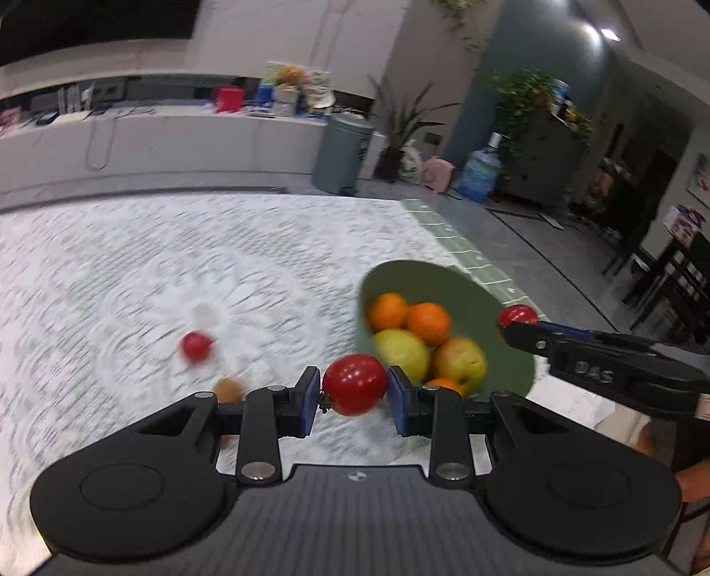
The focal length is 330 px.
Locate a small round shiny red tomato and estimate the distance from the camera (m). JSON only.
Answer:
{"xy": [355, 384], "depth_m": 0.138}

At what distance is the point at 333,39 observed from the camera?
1.480 meters

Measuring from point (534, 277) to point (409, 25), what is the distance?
1.752 m

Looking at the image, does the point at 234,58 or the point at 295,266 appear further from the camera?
the point at 234,58

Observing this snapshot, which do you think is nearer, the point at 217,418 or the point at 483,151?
the point at 217,418

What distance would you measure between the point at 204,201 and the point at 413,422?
517mm

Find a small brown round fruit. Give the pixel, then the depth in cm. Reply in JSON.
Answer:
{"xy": [228, 390], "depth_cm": 24.8}

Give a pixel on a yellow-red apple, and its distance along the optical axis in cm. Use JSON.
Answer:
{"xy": [459, 361], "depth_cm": 30.7}

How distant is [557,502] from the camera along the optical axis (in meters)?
0.044

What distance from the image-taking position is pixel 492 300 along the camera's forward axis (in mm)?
367

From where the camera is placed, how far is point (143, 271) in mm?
339

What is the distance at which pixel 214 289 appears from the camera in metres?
0.357

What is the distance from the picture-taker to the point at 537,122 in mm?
2206

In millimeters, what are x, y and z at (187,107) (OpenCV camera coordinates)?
(-882, -986, 1354)

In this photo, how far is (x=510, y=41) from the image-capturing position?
5.935 ft

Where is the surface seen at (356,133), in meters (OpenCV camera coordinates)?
(0.003, -0.800, 1.488)

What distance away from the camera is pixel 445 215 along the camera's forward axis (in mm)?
1962

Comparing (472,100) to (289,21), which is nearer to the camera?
(289,21)

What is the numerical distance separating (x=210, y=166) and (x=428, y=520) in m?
1.764

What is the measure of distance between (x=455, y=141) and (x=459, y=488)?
271.6 centimetres

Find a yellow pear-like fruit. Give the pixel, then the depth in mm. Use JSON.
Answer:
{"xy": [401, 354], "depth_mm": 285}
